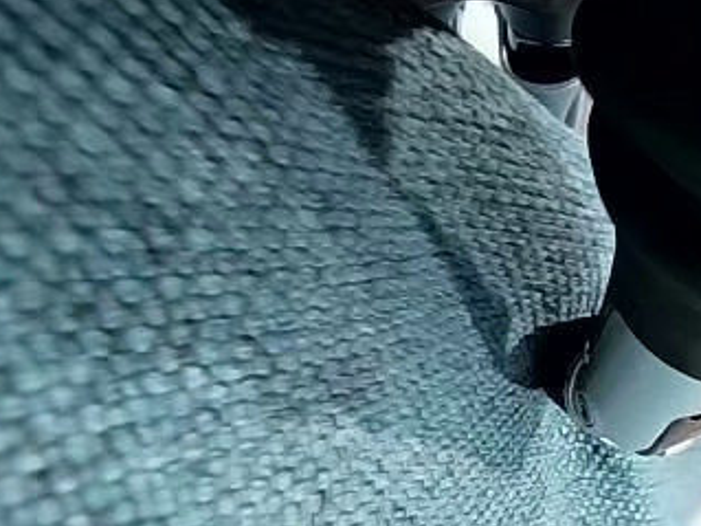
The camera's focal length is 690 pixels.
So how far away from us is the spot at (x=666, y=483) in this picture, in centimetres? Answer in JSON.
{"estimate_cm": 12.7}
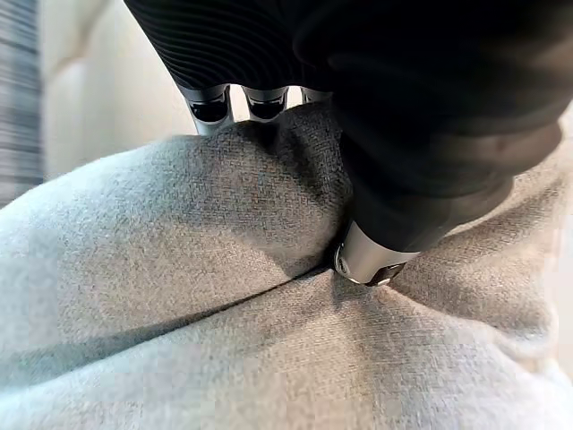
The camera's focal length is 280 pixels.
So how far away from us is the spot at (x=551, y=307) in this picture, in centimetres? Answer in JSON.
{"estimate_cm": 9.5}
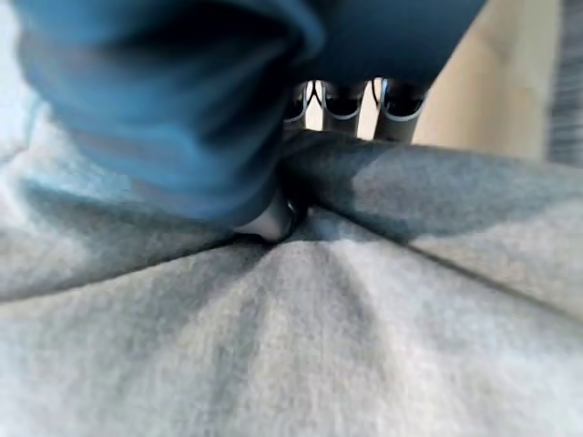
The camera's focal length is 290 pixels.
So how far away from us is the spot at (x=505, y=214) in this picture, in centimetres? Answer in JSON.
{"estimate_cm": 7.0}
